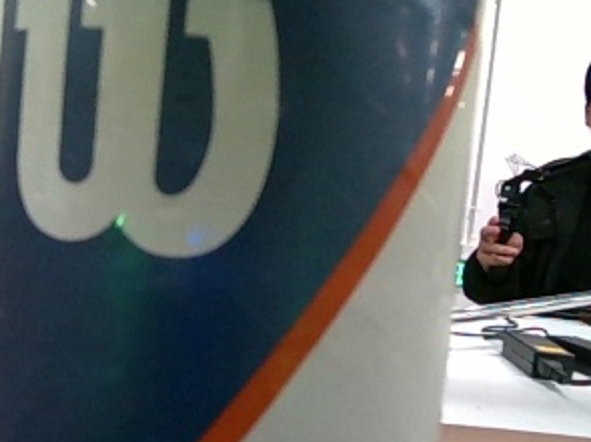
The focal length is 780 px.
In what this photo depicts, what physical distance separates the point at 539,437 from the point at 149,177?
1.875ft

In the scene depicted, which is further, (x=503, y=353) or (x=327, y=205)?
(x=503, y=353)

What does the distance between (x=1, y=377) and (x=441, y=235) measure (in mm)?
59

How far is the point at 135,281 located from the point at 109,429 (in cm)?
1.8

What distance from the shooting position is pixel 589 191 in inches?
58.49

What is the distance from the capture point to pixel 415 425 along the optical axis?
10.3 centimetres

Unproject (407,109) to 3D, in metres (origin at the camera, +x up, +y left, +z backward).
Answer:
(0.013, -0.013, -0.094)

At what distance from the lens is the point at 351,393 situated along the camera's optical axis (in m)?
0.095

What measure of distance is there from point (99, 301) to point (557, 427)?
643 millimetres

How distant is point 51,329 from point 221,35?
40 mm

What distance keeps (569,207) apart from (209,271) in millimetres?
1499

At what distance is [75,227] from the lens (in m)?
0.089

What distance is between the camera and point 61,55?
8.9 centimetres

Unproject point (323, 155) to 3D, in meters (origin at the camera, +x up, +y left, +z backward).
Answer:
(0.008, -0.003, -0.089)

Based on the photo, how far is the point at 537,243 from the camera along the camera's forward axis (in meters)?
1.499

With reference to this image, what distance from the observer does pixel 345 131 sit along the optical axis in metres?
0.089

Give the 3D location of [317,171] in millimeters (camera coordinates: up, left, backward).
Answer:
(6, -2, -89)

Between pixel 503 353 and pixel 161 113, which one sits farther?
pixel 503 353

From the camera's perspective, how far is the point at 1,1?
0.097 m

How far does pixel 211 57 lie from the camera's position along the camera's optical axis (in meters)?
0.084

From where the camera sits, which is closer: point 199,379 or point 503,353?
point 199,379
